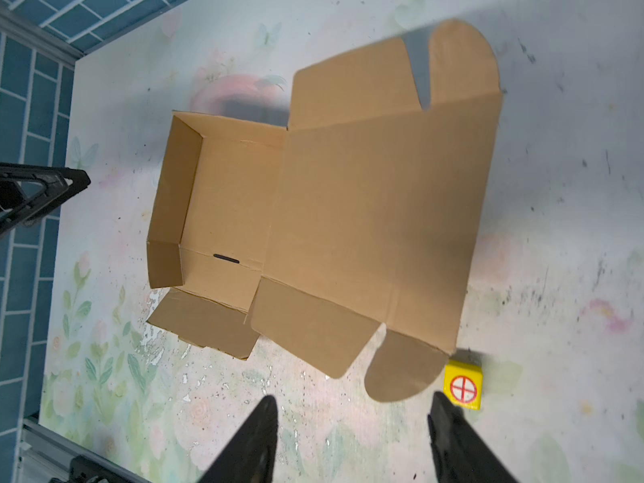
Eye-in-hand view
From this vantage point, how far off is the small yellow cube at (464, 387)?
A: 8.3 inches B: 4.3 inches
A
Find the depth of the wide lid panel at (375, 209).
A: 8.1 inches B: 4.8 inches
A
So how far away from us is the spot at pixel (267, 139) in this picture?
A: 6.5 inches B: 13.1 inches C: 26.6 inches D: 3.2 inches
B
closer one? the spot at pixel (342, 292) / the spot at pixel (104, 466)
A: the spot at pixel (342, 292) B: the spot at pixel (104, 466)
A
